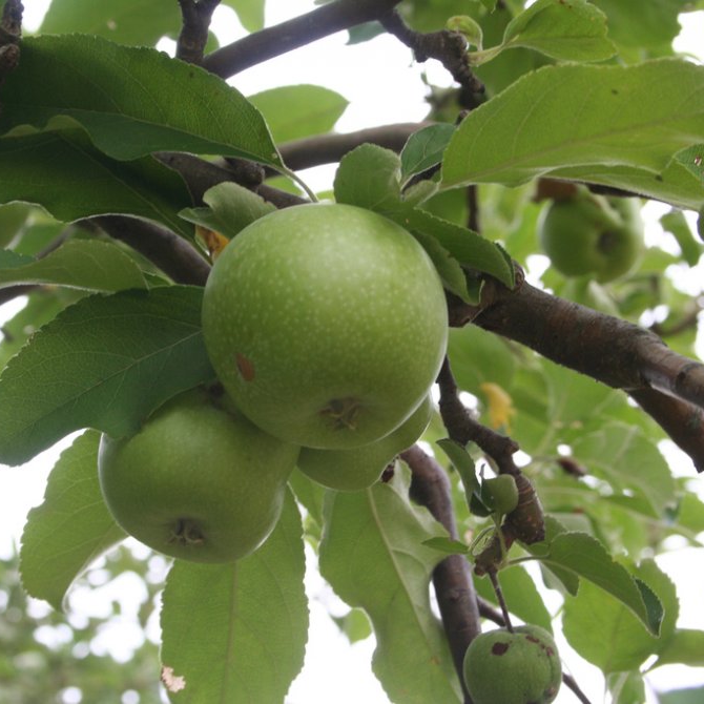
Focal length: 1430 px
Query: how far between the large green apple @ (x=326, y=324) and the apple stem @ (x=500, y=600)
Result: About 15.4 centimeters
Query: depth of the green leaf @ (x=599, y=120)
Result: About 39.8 centimeters
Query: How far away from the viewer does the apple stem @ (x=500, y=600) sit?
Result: About 49.2 centimeters
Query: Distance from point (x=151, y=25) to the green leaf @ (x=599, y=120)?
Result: About 27.9 centimeters
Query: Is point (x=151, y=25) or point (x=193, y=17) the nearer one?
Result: Point (x=193, y=17)
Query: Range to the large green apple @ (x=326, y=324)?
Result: About 38.3 centimeters
